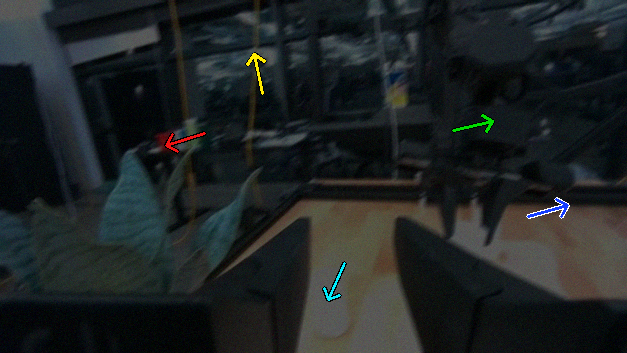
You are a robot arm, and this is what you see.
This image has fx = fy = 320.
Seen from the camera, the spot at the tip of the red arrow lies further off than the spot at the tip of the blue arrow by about 65 in.
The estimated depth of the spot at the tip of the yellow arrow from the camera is 135 in.
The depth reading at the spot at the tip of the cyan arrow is 14 in.
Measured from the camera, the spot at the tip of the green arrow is 13 in away.
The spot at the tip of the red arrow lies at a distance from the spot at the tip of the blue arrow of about 92 in.
